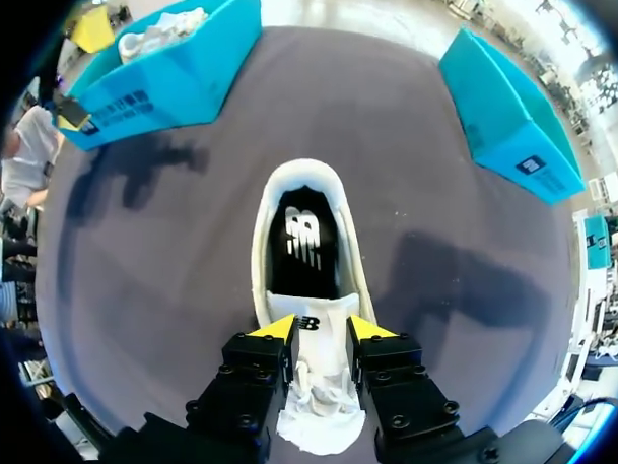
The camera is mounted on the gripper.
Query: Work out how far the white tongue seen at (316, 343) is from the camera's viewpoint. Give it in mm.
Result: 117 mm
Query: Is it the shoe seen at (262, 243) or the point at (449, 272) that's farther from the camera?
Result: The point at (449, 272)
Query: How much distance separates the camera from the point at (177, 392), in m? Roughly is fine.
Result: 0.18 m
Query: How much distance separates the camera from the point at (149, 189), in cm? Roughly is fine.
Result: 23 cm
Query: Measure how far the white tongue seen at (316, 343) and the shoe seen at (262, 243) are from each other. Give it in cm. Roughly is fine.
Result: 7 cm
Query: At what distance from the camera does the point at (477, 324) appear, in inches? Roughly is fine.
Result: 9 in
